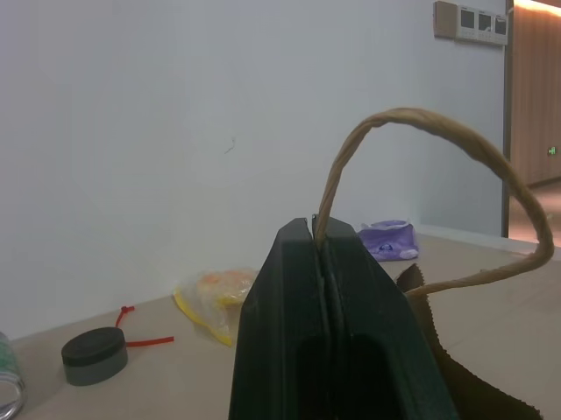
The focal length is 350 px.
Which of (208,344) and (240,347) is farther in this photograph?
(208,344)

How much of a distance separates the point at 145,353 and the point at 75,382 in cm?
8.1

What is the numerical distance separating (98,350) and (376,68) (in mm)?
782

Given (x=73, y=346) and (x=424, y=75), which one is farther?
(x=424, y=75)

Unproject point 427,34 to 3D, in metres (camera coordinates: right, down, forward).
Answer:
(0.373, -0.451, 0.873)

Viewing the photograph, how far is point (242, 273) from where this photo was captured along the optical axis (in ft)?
1.891

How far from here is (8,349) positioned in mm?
405

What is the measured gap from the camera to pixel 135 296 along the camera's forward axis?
59.3 centimetres

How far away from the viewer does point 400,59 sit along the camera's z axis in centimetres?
83.9

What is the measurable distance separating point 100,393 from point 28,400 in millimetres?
81

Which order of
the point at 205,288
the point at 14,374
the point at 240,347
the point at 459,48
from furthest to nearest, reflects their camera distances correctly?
the point at 459,48 > the point at 205,288 > the point at 14,374 > the point at 240,347

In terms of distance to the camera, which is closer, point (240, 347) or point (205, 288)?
point (240, 347)

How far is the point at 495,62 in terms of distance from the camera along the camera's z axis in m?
1.030

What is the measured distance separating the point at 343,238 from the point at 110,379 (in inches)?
17.03

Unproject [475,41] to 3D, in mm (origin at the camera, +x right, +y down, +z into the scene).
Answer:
(552, -481, 969)

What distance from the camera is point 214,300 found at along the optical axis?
475 mm

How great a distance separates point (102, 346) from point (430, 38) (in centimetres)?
97.8

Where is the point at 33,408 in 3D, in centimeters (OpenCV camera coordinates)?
(-26.4, 21.3, 36.1)

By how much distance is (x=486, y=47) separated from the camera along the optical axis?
0.997 meters

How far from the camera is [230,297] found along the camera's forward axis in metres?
0.472

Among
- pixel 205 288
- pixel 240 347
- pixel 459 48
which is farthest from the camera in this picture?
pixel 459 48

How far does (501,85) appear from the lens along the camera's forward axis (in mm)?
1060

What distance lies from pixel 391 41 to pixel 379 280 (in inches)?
35.32
